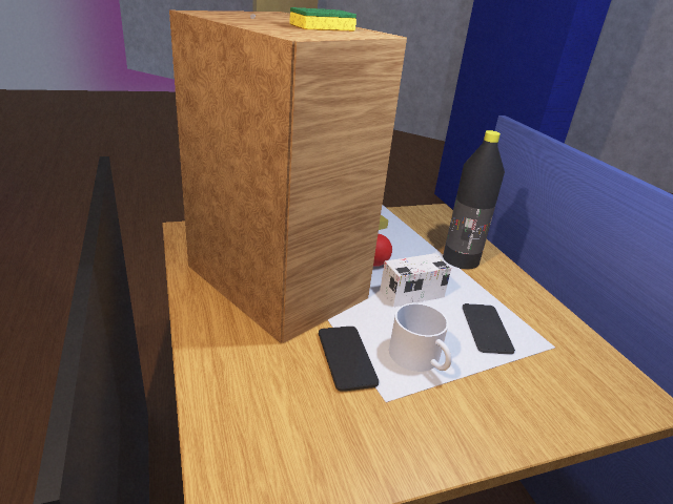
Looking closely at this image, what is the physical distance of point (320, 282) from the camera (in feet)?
2.87

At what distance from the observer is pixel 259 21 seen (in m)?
0.78

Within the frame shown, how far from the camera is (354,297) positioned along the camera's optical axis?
978 millimetres

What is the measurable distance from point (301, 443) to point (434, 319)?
1.068 feet

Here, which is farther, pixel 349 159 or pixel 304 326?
pixel 304 326

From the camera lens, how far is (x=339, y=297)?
938mm

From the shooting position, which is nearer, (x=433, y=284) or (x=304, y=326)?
(x=304, y=326)

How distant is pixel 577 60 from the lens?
2193mm

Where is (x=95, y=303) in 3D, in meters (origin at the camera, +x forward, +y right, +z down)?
(0.720, -0.352, 0.076)

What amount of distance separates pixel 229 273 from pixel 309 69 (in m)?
0.43

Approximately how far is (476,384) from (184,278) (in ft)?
1.99

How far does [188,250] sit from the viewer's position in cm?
103.5

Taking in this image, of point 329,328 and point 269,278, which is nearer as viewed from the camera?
point 269,278

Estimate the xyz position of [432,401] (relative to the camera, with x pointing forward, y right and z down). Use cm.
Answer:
(78.9, 15.4, 23.9)

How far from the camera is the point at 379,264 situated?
110.1 cm

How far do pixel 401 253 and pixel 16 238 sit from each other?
80.41 inches

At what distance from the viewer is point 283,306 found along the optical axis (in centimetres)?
83.6
